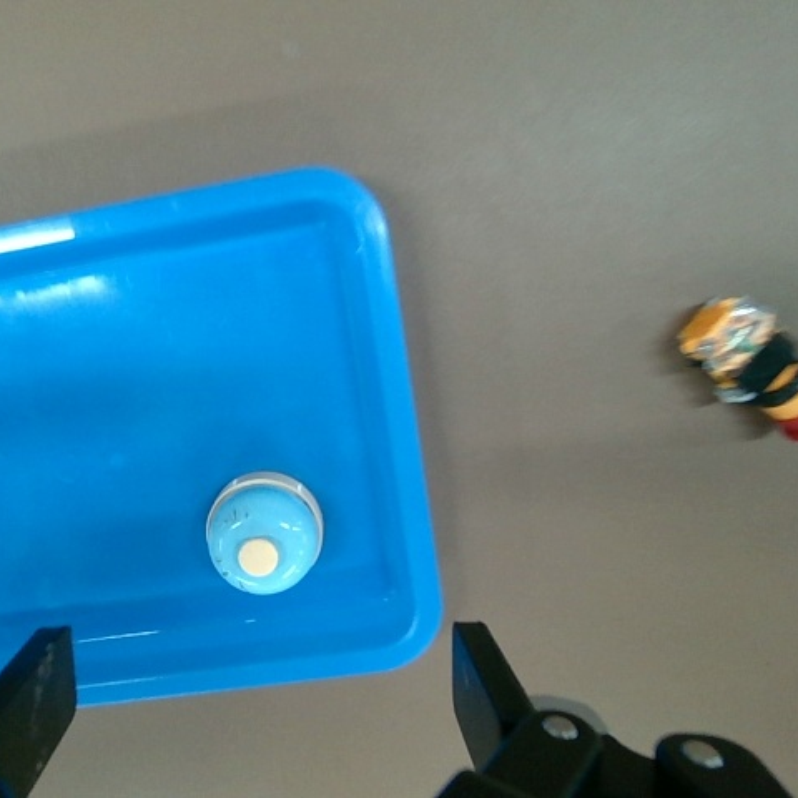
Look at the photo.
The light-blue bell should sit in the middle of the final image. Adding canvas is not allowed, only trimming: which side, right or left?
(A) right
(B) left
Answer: (A)
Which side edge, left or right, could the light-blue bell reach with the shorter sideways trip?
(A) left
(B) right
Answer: (A)
